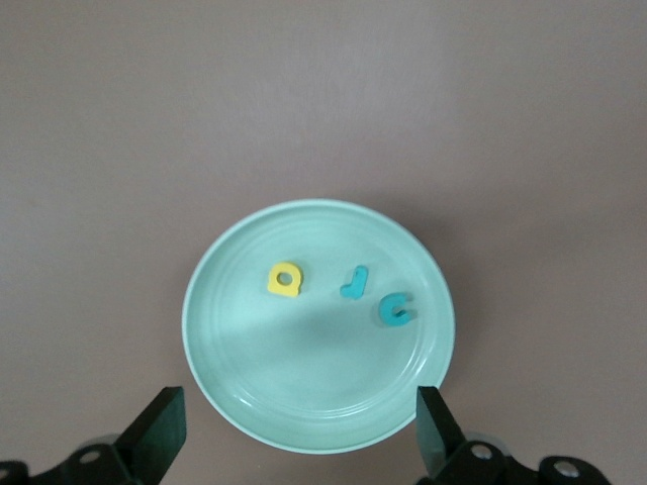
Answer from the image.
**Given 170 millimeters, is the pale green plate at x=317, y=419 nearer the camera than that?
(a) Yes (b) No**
b

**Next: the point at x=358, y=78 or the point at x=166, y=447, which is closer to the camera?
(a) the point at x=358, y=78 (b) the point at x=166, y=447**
b

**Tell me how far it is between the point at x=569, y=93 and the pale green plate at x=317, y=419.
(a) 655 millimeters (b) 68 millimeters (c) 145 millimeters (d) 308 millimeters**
d

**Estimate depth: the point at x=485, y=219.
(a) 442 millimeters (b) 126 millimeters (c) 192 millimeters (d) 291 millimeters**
d

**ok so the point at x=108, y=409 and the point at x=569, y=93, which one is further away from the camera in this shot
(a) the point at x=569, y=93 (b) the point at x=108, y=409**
b

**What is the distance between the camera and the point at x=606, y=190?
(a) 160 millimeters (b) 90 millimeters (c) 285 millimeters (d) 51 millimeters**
c

